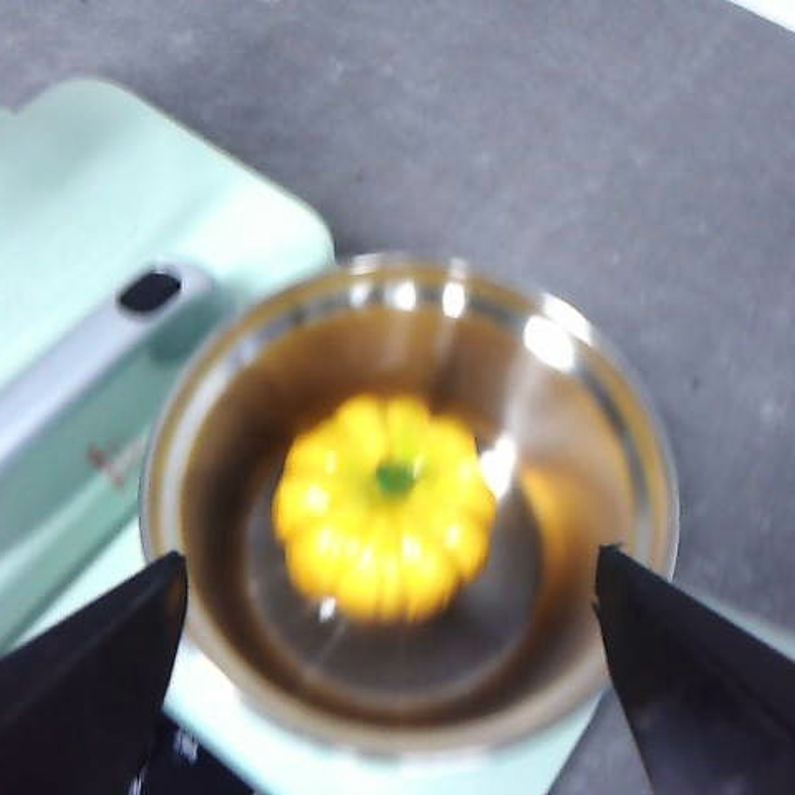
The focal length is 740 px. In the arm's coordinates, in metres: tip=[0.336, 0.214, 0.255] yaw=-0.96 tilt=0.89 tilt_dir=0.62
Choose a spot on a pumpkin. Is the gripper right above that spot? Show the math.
Pumpkin: at (386, 505)
Spot straight below the gripper: (390, 702)
Gap right in the image ≈ -0.001 m
Gap up in the image ≈ 0.057 m
Image right, in the arm's axes = (cos(yaw), sin(yaw)) = (cos(-0.96), sin(-0.96)) = (0.574, -0.819)
Image up, in the arm's axes = (-sin(yaw), cos(yaw)) = (0.819, 0.574)
Move = gap right × image right + gap up × image up = -0.001 × (0.574, -0.819) + 0.057 × (0.819, 0.574) = (0.046, 0.034) m
Target = tip + move = (0.336, 0.214) + (0.046, 0.034) = (0.382, 0.248) m
Length of the move = √(0.046² + 0.034²) = 0.057 m
Lined up (within 0.02 m)? 0.057 ≥ 0.02, so no
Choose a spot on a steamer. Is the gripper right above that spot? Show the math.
Steamer: at (409, 563)
Spot straight below the gripper: (390, 702)
Gap right in the image ≈ 0.006 m
Gap up in the image ≈ 0.038 m
Image right, in the arm's axes = (cos(yaw), sin(yaw)) = (cos(-0.96), sin(-0.96)) = (0.574, -0.819)
Image up, in the arm's axes = (-sin(yaw), cos(yaw)) = (0.819, 0.574)
Move = gap right × image right + gap up × image up = 0.006 × (0.574, -0.819) + 0.038 × (0.819, 0.574) = (0.035, 0.017) m
Target = tip + move = (0.336, 0.214) + (0.035, 0.017) = (0.371, 0.231) m
Length of the move = √(0.035² + 0.017²) = 0.039 m
Lined up (within 0.02 m)? 0.039 ≥ 0.02, so no
